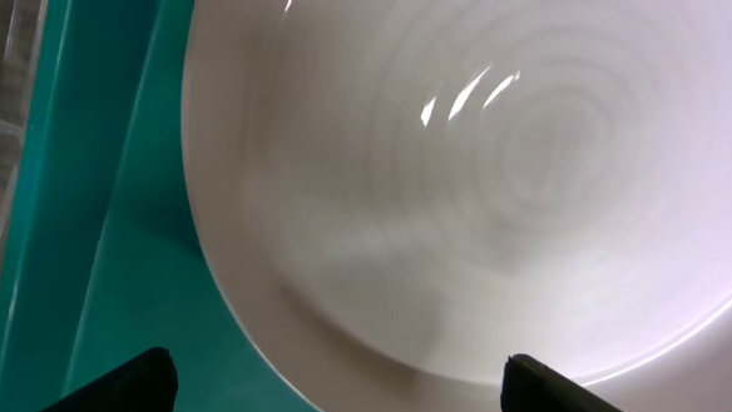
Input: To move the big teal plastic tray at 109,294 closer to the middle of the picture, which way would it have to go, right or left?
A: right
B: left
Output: A
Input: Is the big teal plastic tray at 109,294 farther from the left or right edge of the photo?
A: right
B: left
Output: A
